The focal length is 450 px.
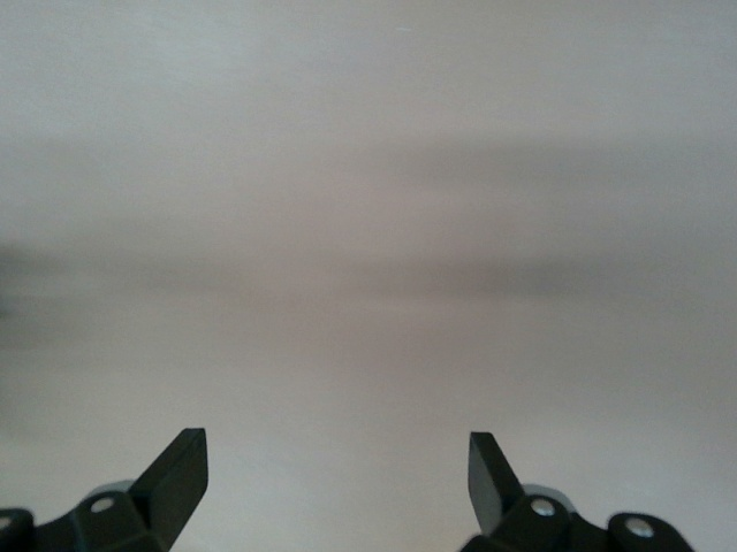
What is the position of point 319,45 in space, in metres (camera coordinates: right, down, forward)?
(-0.040, -0.179, 0.341)

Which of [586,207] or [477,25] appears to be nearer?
[477,25]

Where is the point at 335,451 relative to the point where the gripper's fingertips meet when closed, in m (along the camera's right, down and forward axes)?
(-0.029, 0.134, 0.333)

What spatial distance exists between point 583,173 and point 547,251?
7.3 centimetres

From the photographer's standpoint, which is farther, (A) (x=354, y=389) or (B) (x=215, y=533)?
(B) (x=215, y=533)

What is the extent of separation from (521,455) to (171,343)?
1.291 ft

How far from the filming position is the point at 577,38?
333 mm

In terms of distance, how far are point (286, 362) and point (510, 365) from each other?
22.6 centimetres

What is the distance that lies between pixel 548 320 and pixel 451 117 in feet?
0.69

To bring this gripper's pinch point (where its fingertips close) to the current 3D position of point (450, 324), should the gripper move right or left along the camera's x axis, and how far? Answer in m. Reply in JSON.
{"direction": "right", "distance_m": 0.087}

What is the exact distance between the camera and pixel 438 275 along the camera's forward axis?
41.2 centimetres

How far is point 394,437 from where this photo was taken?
1.594 ft

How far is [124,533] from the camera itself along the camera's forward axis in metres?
0.10

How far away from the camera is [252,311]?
1.415ft

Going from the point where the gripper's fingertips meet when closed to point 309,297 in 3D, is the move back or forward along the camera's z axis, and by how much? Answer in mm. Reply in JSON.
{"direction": "forward", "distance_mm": 260}

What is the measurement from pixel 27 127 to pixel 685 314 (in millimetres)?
611

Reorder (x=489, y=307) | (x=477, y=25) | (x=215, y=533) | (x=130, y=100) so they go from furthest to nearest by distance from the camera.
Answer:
(x=215, y=533) > (x=489, y=307) > (x=130, y=100) > (x=477, y=25)

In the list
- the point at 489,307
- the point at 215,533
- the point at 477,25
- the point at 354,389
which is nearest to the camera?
the point at 477,25

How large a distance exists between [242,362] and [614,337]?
370 mm

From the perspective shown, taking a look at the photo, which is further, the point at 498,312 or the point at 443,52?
the point at 498,312

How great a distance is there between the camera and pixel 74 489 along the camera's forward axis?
1.750ft

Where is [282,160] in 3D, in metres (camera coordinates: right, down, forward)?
(-0.075, -0.099, 0.375)

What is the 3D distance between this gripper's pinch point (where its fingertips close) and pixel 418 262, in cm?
26.0

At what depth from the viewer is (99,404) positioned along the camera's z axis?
48.1 centimetres

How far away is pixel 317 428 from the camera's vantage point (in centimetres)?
48.4

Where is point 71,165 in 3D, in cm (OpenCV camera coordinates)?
(-25.9, -9.8, 38.2)

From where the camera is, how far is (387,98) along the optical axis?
0.35 meters
